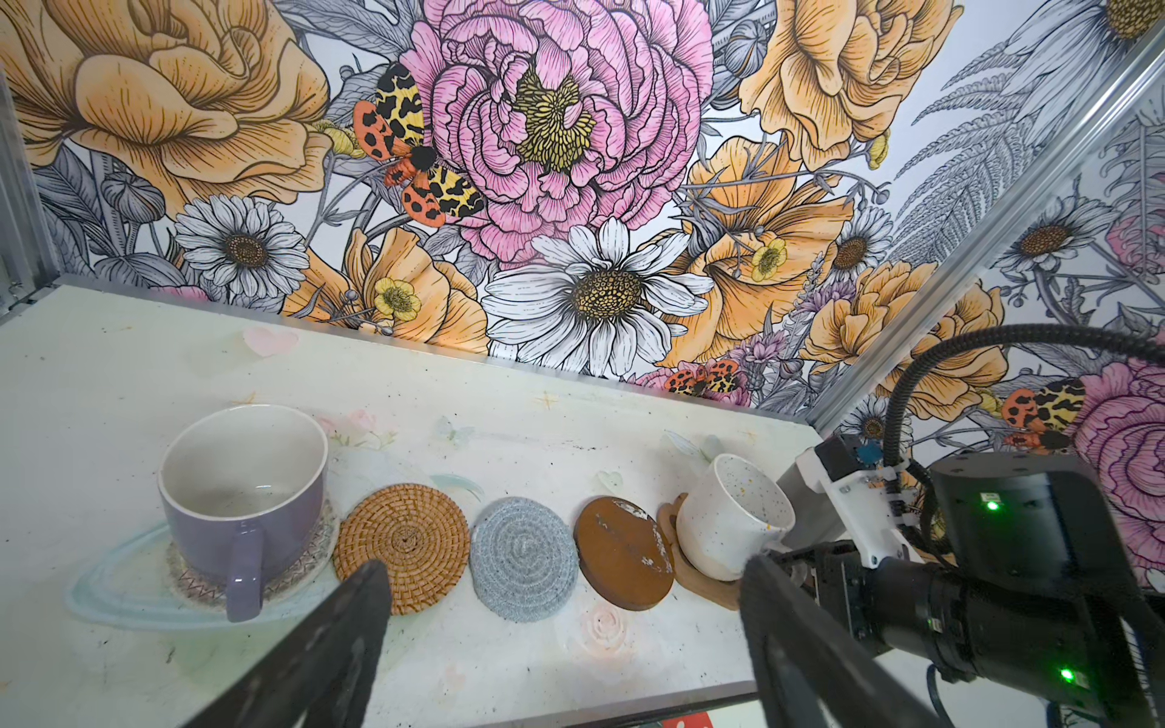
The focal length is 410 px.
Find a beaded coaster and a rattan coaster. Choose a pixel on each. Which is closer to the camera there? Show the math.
Beaded coaster: pixel (296, 571), depth ≈ 30.1 cm
Rattan coaster: pixel (404, 545), depth ≈ 34.6 cm
Comparison: 30.1 < 34.6
Closer to the camera: beaded coaster
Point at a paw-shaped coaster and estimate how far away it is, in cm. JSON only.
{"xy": [696, 583], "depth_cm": 42.7}
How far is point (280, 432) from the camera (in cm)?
30.3
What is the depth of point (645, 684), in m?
0.34
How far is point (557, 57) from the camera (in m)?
0.43
